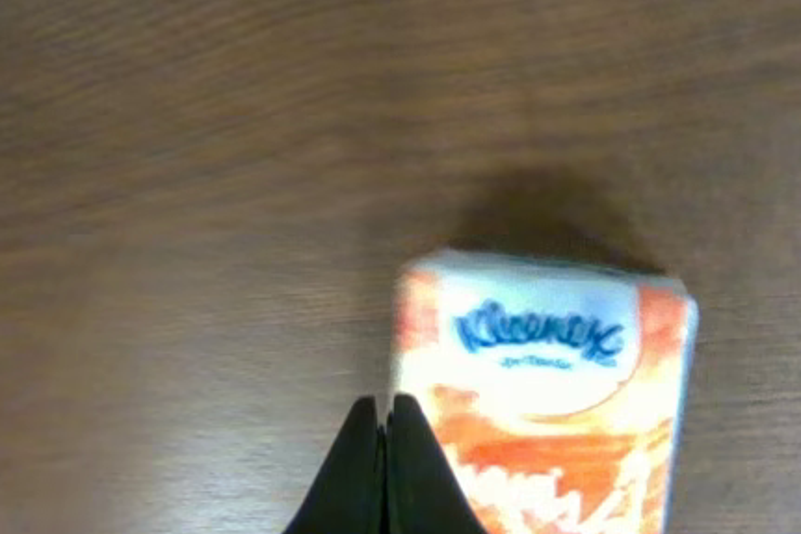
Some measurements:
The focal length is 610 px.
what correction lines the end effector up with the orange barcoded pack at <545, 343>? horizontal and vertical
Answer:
right: 2.9 cm, up: 0.3 cm
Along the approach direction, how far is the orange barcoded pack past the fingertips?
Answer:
about 1.7 cm
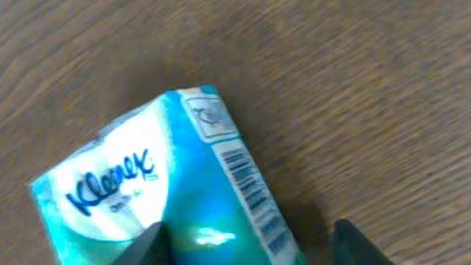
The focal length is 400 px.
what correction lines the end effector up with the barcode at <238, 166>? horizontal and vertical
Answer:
left: 0.3 cm, up: 1.7 cm
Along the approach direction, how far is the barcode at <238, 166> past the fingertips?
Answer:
about 0.7 cm
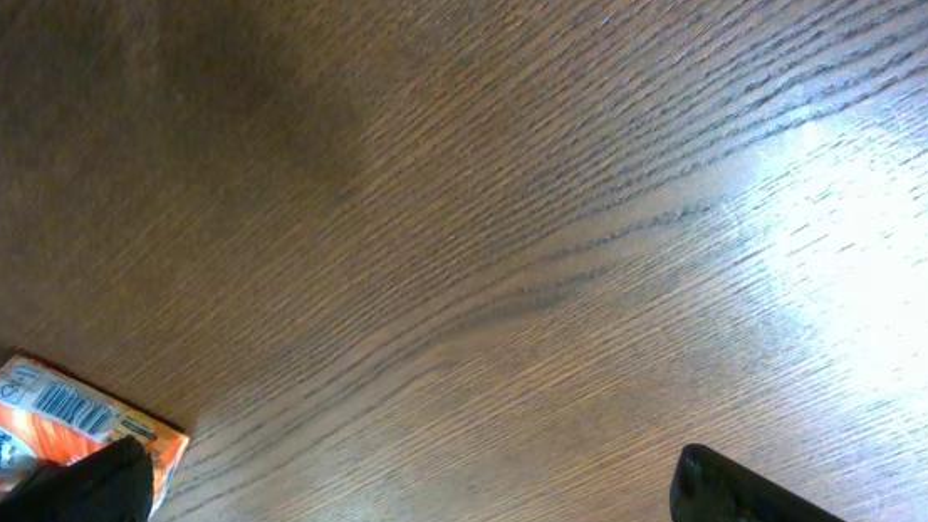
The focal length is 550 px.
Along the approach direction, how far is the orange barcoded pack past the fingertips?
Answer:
about 8.5 cm
